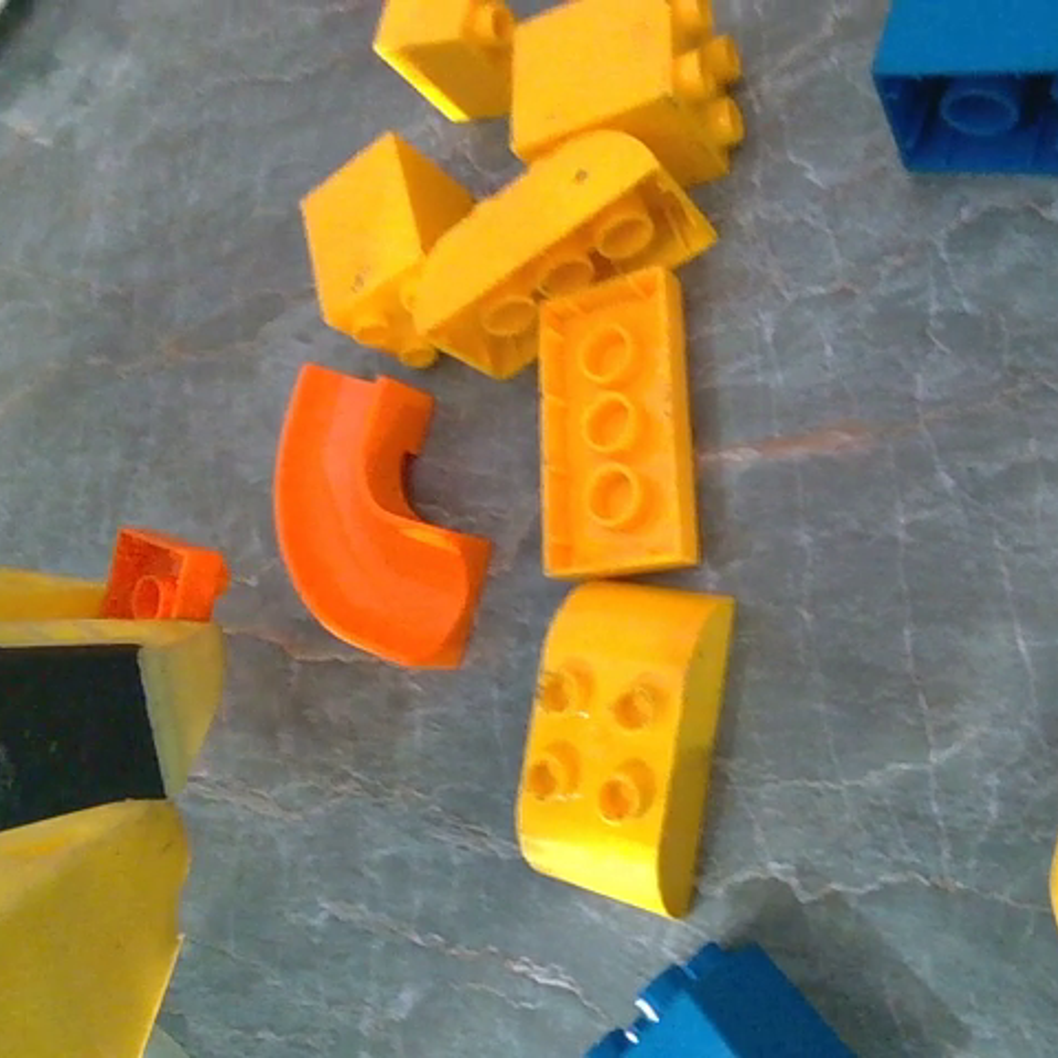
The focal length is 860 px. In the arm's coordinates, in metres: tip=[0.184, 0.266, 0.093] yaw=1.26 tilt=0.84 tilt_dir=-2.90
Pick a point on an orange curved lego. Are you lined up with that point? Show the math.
Orange curved lego: pixel (393, 583)
Where the gripper would land, going straight down: (837, 795)
Gap right in the image ≈ -0.100 m
Gap up in the image ≈ 0.047 m
Image right, in the arm's axes = (cos(yaw), sin(yaw)) = (cos(1.26), sin(1.26)) = (0.306, 0.952)
Image up, in the arm's axes = (-sin(yaw), cos(yaw)) = (-0.952, 0.306)
Move = gap right * image right + gap up * image up = -0.100 * (0.306, 0.952) + 0.047 * (-0.952, 0.306) = (-0.075, -0.081) m
Target = tip + move = (0.184, 0.266) + (-0.075, -0.081) = (0.109, 0.185) m
Length of the move = sqrt((-0.075)^2 + (-0.081)^2) = 0.110 m
Lined up (within 0.02 m)? 0.110 >= 0.02, so no
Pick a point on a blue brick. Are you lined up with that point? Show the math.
Blue brick: pixel (986, 82)
Where the gripper would land, going straight down: (837, 795)
Gap right in the image ≈ 0.041 m
Gap up in the image ≈ 0.119 m
Image right, in the arm's axes = (cos(yaw), sin(yaw)) = (cos(1.26), sin(1.26)) = (0.306, 0.952)
Image up, in the arm's axes = (-sin(yaw), cos(yaw)) = (-0.952, 0.306)
Move = gap right * image right + gap up * image up = 0.041 * (0.306, 0.952) + 0.119 * (-0.952, 0.306) = (-0.101, 0.075) m
Target = tip + move = (0.184, 0.266) + (-0.101, 0.075) = (0.083, 0.341) m
Length of the move = sqrt((-0.101)^2 + 0.075^2) = 0.126 m
Lined up (within 0.02 m)? 0.126 >= 0.02, so no
